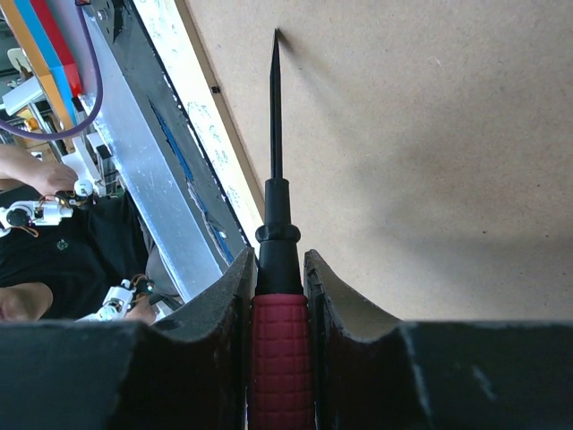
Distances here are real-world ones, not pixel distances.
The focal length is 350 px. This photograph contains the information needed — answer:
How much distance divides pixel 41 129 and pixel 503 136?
3488 mm

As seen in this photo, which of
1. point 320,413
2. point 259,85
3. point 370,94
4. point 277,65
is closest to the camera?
point 320,413

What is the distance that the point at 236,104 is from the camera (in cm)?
20.3

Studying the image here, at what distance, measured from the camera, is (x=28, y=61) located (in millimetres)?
566

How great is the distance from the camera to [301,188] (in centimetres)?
18.8

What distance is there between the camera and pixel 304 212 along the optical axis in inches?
7.74

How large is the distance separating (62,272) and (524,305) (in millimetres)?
1138

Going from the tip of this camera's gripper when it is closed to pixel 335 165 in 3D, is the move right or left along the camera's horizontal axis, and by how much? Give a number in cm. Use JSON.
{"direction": "right", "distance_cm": 2.5}

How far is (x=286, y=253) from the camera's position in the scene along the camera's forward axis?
0.12 m

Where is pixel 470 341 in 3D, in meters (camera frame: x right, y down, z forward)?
(0.018, 0.012, 0.033)

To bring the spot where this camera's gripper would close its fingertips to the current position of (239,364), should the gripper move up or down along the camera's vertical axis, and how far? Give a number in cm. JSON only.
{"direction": "down", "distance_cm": 2.0}

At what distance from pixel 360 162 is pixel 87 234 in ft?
3.56

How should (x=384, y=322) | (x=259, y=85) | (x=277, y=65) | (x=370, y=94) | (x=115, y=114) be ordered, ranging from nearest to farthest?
(x=384, y=322)
(x=370, y=94)
(x=277, y=65)
(x=259, y=85)
(x=115, y=114)

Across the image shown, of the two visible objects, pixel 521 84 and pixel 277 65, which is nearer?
pixel 521 84

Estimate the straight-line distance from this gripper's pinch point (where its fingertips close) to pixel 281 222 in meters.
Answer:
0.03

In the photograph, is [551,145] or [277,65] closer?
[551,145]

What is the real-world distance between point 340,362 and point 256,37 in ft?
0.49

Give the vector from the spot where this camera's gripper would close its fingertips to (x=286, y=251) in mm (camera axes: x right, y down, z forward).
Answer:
(3, -6, -29)

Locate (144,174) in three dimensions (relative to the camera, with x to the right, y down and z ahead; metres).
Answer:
(-0.219, -0.066, 0.545)

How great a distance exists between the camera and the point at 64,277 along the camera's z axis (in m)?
0.99

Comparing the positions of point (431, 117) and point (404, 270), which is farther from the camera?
point (404, 270)

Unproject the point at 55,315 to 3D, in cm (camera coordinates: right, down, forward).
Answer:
(-63.8, 27.6, 96.3)

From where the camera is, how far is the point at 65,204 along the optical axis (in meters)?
0.85

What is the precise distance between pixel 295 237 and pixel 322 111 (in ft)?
0.19

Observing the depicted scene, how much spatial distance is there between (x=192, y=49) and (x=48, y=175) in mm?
915

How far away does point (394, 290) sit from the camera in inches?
6.42

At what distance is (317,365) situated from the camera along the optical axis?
0.10m
